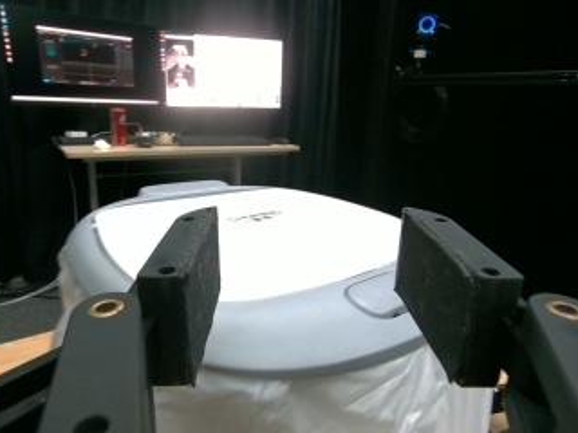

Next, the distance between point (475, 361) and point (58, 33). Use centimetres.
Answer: around 187.3 cm
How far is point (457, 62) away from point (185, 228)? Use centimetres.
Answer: around 164.7 cm
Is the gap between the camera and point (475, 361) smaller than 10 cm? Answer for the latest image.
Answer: yes
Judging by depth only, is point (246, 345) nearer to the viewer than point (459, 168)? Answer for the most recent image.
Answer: yes
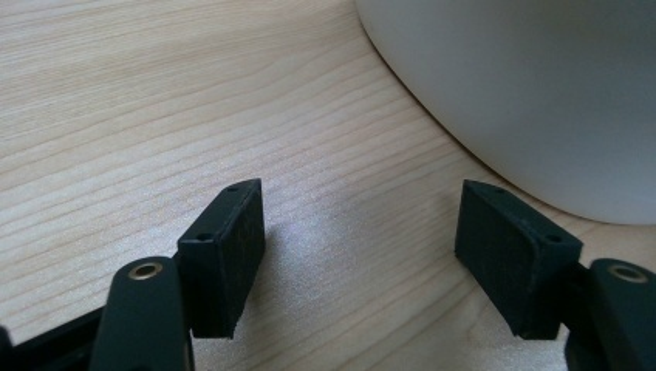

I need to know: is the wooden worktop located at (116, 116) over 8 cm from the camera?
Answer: yes
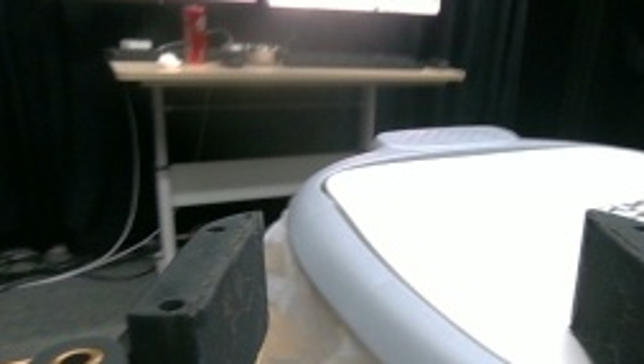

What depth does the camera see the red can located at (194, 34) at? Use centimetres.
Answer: around 148.5 cm
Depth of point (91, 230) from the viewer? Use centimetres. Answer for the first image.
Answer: around 19.9 cm
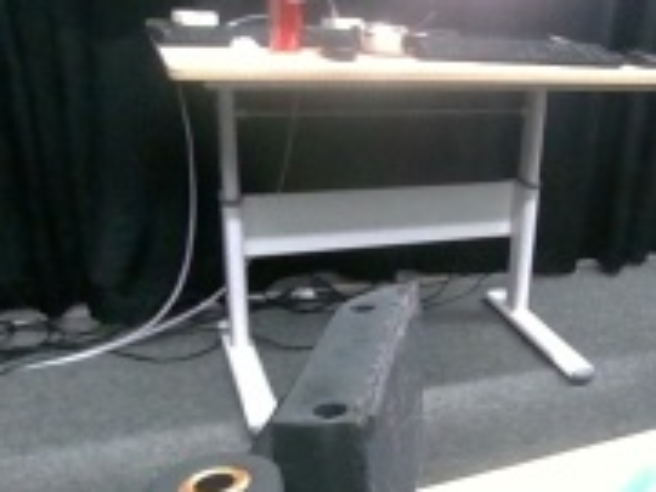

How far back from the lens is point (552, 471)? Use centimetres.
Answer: around 53.4 cm
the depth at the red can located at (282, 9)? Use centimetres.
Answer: around 143.5 cm
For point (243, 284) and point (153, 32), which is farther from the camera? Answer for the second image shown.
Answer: point (153, 32)
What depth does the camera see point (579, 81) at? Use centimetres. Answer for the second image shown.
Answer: around 7.7 cm
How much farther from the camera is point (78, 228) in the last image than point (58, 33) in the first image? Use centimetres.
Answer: 49.5 cm
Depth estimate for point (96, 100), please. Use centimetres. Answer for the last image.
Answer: around 188.6 cm
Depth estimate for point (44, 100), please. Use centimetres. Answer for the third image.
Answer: around 184.5 cm
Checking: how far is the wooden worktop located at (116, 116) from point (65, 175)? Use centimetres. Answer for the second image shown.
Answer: around 2.9 cm
